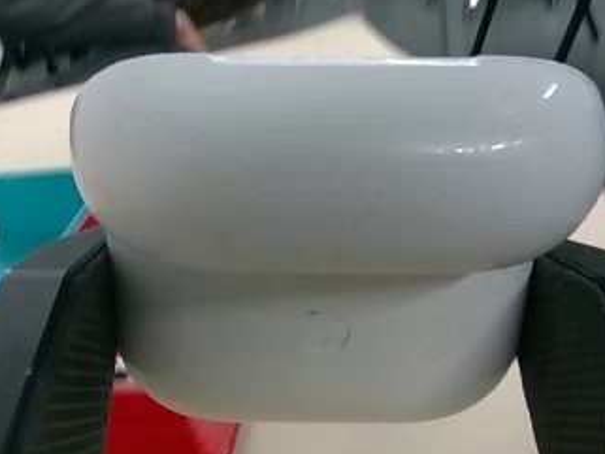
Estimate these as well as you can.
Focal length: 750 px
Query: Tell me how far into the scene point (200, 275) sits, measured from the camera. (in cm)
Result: 8.6
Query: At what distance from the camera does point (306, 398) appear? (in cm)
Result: 9.0
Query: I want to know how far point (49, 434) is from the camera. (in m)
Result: 0.066
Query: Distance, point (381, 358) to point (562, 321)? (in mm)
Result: 21
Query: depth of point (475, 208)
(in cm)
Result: 7.5
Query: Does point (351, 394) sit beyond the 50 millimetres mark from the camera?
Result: Yes.
